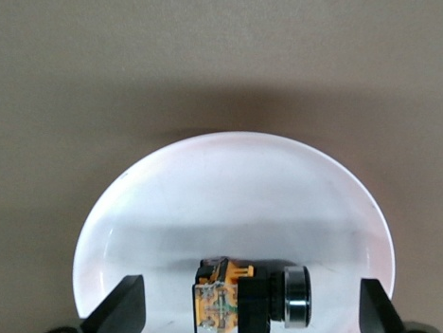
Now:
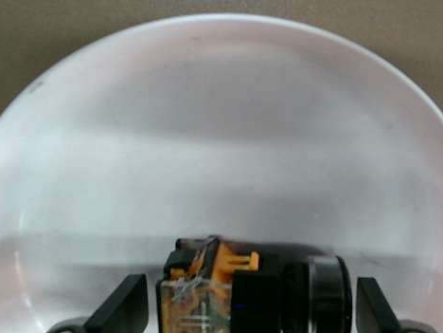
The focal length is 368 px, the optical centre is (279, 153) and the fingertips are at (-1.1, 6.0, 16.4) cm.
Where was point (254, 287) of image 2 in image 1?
[251, 287]
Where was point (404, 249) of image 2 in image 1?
[347, 259]
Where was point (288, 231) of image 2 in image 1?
[271, 251]
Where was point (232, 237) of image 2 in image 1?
[235, 257]
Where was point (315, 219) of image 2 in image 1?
[289, 243]
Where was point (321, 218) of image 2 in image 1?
[292, 243]
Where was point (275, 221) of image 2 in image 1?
[263, 245]
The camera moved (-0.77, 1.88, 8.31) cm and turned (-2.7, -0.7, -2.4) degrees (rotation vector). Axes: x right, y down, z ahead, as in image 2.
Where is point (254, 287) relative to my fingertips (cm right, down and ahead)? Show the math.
Same point in image 1: (251, 287)
Lens distortion: small
With the camera's turn undone = (251, 287) rotated by (2.7, 0.7, 2.4) degrees = (251, 266)
Disparity in y = 266 - 287 = -21 px
Pixels from centre = 266 - 153 = 113 px
Depth = (focal length · move down - pixels from centre · move ahead) / disparity = (368 · 1.88 - 113 · 8.31) / (-21) = (691.84 - 939.03) / (-21) = -247.19 / (-21) = 11.8 cm
Right of the camera = (x - centre x) · depth / focal length = (254 - 279) · 11.8 / 368 = -0.8 cm
Down from the camera = (y - centre y) · depth / focal length = (287 - 153) · 11.8 / 368 = 4.3 cm
Offset = (right, down, depth) - fingertips = (-0.8, 4.3, 11.8) - (-1.1, 6.0, 16.4) = (0.3, -1.7, -4.6) cm
Between the fingers? no
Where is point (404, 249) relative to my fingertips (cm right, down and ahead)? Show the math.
Same point in image 1: (347, 259)
Lens distortion: small
With the camera's turn undone = (347, 259) rotated by (2.7, 0.7, 2.4) degrees = (347, 243)
Disparity in x = 347 - 404 = -57 px
Pixels from centre = 347 - 279 = 68 px
Depth = (focal length · move right - pixels from centre · move ahead) / disparity = (368 · (-0.77) - 68 · 8.31) / (-57) = (-283.36 - 565.08) / (-57) = -848.44 / (-57) = 14.9 cm
Right of the camera = (x - centre x) · depth / focal length = (404 - 279) · 14.9 / 368 = 5.1 cm
Down from the camera = (y - centre y) · depth / focal length = (249 - 153) · 14.9 / 368 = 3.9 cm
Offset = (right, down, depth) - fingertips = (5.1, 3.9, 14.9) - (-1.1, 6.0, 16.4) = (6.2, -2.1, -1.5) cm
Between the fingers? no
